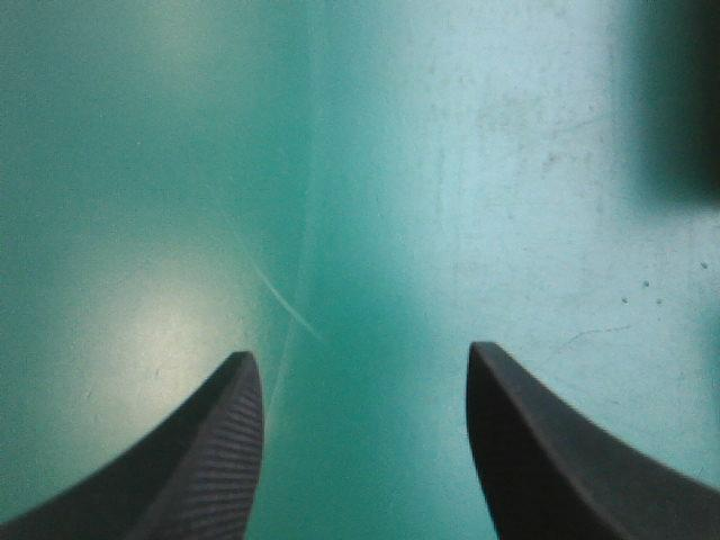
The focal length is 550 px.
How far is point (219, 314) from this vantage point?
298mm

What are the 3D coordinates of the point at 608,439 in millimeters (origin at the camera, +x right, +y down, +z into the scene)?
(36, 28, 79)

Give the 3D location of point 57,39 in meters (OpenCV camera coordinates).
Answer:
(-0.166, -0.113, 0.314)

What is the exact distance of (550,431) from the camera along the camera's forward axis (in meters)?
0.081

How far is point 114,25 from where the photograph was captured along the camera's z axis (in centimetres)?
31.2

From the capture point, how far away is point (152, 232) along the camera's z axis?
0.995 ft

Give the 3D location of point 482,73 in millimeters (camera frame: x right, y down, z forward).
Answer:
(67, -90, 297)

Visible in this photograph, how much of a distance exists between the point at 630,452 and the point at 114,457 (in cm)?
28.9

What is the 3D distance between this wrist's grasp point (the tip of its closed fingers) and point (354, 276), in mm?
175

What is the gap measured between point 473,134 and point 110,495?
0.851 feet

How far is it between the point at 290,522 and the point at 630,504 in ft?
0.855

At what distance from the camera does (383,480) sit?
0.938 ft

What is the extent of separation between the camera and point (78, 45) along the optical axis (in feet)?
1.027

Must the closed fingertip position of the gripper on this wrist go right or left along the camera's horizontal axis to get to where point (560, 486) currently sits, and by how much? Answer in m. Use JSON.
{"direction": "right", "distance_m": 0.024}

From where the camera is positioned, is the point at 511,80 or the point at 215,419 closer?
the point at 215,419

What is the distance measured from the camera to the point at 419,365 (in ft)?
0.948

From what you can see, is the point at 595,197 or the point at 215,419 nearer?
the point at 215,419

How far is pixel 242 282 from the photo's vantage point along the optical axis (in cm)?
29.8

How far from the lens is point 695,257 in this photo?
28.4 centimetres

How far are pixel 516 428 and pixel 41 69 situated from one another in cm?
32.8

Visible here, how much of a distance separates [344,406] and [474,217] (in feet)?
0.393

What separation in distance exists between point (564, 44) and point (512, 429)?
26.1 cm

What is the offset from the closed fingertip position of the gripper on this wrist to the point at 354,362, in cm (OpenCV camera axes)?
(-0.2, 3.2, 17.1)

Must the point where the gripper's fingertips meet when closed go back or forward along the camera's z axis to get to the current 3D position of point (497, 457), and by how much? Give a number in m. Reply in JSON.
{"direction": "back", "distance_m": 0.022}
